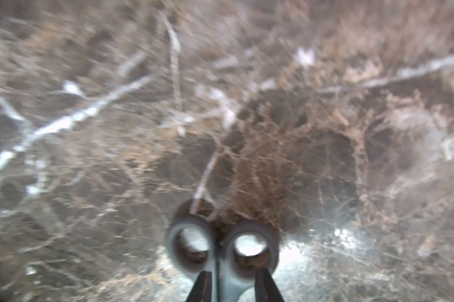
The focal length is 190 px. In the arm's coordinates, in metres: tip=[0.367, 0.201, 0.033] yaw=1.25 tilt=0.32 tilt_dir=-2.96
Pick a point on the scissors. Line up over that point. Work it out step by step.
Scissors: pixel (232, 277)
Where the gripper would land: (234, 266)
Offset right in the image ≈ 0.000 m
Offset up in the image ≈ -0.006 m
Image right, in the arm's axes = (cos(yaw), sin(yaw)) = (cos(1.25), sin(1.25)) = (0.315, 0.949)
Image up, in the arm's axes = (-sin(yaw), cos(yaw)) = (-0.949, 0.315)
Move = offset right * image right + offset up * image up = 0.000 * (0.315, 0.949) + (-0.006) * (-0.949, 0.315) = (0.006, -0.002) m
New position = tip + move = (0.367, 0.201) + (0.006, -0.002) = (0.373, 0.199) m
Distance to move = sqrt(0.006^2 + (-0.002)^2) = 0.006 m
Already lined up (within 0.02 m)? 0.006 < 0.02, so yes
